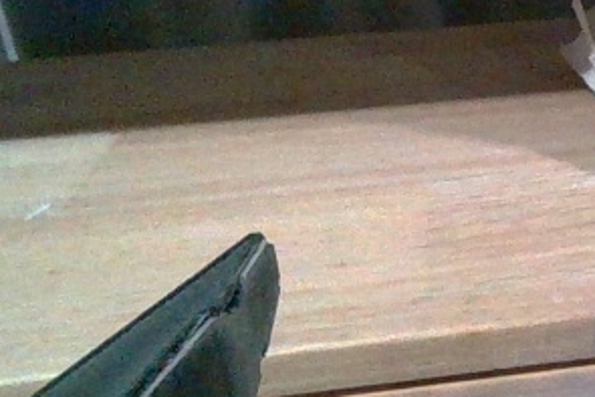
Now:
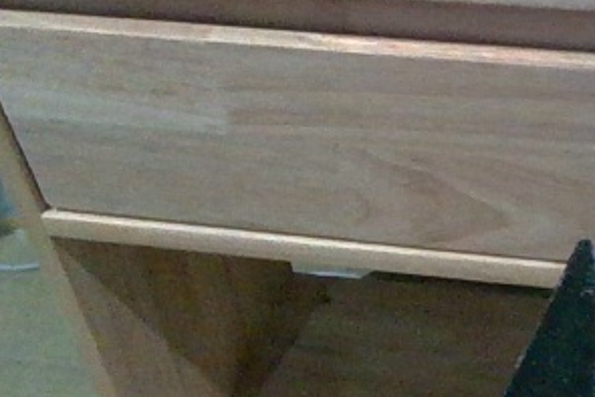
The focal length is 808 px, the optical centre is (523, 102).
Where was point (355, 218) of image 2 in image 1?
out of view
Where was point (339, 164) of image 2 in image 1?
out of view
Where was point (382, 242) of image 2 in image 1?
out of view
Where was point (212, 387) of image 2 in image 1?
out of view
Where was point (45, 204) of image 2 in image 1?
out of view
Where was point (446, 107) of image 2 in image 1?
out of view
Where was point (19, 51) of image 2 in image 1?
out of view
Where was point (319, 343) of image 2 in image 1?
out of view
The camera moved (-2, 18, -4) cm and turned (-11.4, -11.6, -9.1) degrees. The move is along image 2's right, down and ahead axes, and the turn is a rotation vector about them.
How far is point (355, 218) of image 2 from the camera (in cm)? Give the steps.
In image 1: out of view, so can't triangulate
Depth ≈ 44.7 cm
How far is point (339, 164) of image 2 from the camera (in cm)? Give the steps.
In image 1: out of view, so can't triangulate
Depth ≈ 42.6 cm
